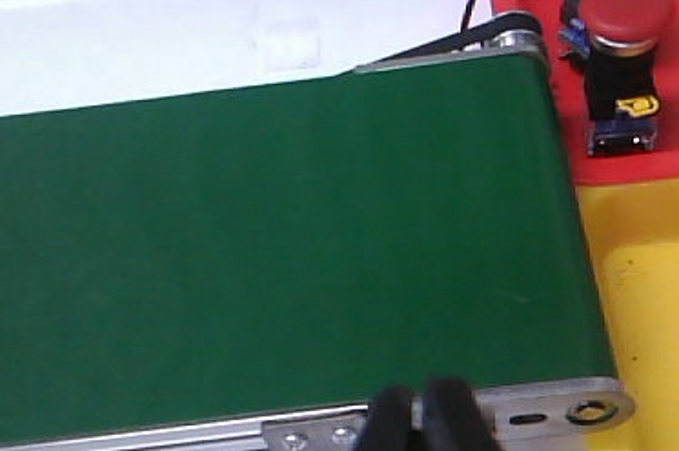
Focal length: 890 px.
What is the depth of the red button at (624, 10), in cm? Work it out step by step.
True span ≈ 3.6 cm
Opposite edges: (579, 10), (672, 10)
Apparent span = 672 - 579 = 93 px
Depth = focal length · true span / apparent span = 890 · 3.6 / 93 = 34.5 cm
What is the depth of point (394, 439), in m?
0.095
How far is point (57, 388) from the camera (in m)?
0.287
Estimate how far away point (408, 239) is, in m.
0.311
